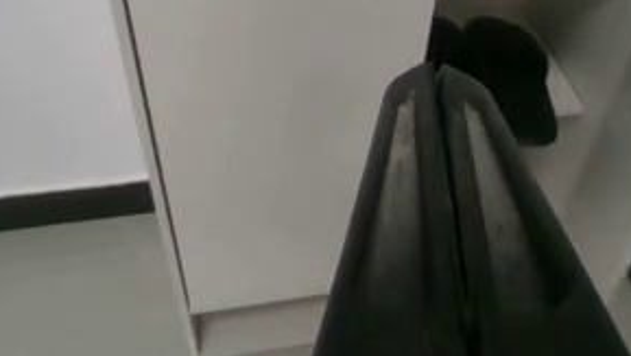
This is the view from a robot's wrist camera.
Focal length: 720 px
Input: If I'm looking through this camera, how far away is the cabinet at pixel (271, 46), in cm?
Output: About 54.4 cm.
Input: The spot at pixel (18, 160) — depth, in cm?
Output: Its depth is about 98.3 cm.
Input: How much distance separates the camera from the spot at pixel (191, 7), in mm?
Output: Close to 501 mm.
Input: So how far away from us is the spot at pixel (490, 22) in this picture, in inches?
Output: 33.6 in or so.
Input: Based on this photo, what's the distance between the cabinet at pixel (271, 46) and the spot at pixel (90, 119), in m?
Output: Roughly 0.476 m in a straight line.
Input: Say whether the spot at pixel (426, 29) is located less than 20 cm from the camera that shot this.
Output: Nope
